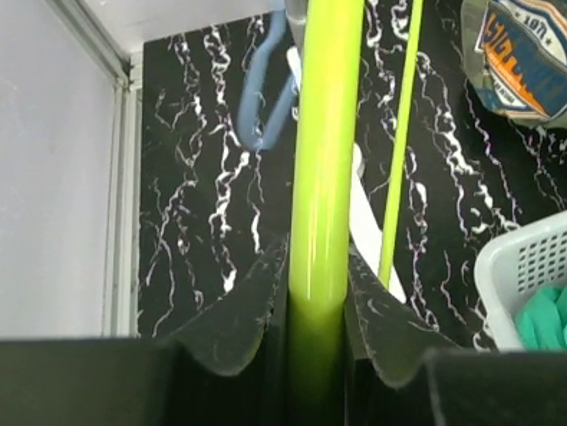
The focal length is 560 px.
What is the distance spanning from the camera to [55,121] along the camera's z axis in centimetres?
69.1

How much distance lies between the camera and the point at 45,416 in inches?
1.32

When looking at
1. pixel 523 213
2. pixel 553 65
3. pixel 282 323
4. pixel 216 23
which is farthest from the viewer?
pixel 216 23

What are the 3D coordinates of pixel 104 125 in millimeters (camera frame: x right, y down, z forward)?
(-254, -126, 811)

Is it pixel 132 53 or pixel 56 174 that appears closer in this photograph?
pixel 56 174

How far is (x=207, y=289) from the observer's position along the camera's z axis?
0.651 m

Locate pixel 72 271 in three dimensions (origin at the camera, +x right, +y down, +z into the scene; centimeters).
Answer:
(-24.2, 6.7, 67.0)

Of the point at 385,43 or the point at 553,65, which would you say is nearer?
the point at 553,65

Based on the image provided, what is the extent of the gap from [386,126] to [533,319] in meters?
0.290

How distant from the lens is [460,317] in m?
0.568

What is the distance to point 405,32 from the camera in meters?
0.738

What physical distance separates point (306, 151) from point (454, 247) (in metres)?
0.530

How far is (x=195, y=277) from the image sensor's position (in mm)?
661

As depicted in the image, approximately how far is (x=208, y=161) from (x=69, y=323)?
0.249m

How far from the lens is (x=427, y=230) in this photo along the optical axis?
0.615 meters

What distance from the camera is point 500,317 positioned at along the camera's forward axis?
457 millimetres

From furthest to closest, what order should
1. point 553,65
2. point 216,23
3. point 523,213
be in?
1. point 216,23
2. point 523,213
3. point 553,65

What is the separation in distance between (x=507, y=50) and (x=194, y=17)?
1.488 feet

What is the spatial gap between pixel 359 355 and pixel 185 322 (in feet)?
1.907

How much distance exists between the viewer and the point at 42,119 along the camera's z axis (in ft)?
2.182

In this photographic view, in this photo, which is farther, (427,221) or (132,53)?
(132,53)

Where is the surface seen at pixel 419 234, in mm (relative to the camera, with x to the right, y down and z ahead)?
(152, 24, 615)

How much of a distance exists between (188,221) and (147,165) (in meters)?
0.109
